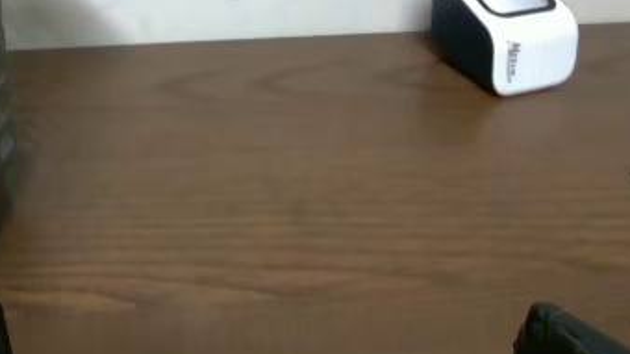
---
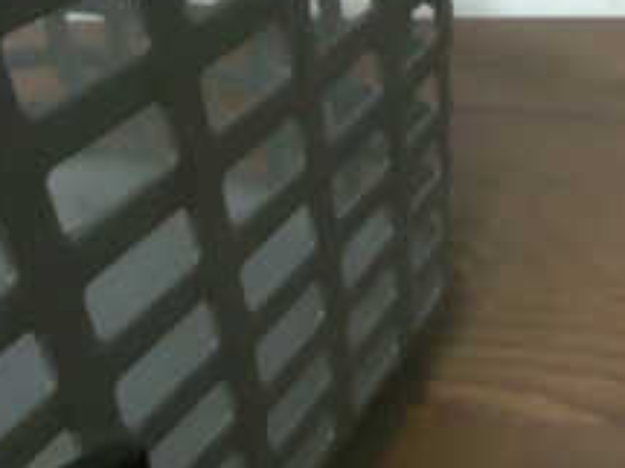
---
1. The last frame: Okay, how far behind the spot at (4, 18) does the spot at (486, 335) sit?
by 22.8 cm
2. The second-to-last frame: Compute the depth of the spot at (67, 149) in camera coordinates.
43.4 cm, roughly.
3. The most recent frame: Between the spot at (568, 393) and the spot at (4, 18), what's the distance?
That's roughly 24.8 cm.
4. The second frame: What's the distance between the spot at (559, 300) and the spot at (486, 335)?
Close to 3.4 cm.
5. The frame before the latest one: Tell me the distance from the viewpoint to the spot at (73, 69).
Roughly 53.7 cm.
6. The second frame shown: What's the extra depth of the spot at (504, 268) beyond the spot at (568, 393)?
Roughly 6.5 cm.
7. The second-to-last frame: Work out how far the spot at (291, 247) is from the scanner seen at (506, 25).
~26.6 cm
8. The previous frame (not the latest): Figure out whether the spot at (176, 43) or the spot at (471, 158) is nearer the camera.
The nearer one is the spot at (471, 158).
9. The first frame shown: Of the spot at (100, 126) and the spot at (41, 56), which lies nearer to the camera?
The spot at (100, 126).
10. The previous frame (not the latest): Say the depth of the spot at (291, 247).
It's roughly 36.3 cm from the lens.
